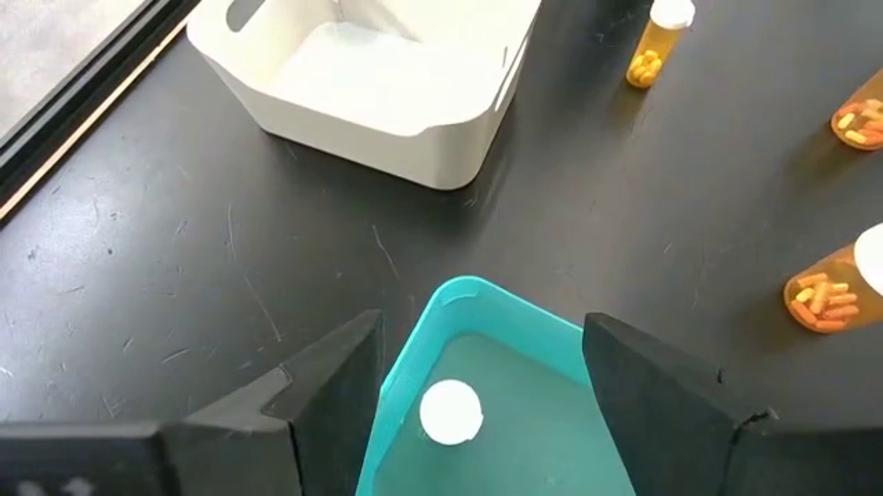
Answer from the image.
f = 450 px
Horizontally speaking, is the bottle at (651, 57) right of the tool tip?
Yes.

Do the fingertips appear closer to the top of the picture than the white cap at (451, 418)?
Yes.

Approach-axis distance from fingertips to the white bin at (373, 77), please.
28.3 centimeters.

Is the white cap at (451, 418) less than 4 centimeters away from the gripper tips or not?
No.

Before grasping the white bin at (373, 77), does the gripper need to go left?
Yes.

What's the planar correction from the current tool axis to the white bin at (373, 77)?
6.8 centimeters to the left, 6.5 centimeters up.

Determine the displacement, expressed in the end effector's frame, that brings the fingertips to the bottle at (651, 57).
14.0 centimeters to the right, 7.9 centimeters up, 25.7 centimeters forward.

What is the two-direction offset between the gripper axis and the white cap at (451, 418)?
0.7 centimeters to the left, 8.7 centimeters down.

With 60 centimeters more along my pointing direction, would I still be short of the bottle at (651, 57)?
No.

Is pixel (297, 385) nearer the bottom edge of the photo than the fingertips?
Yes.

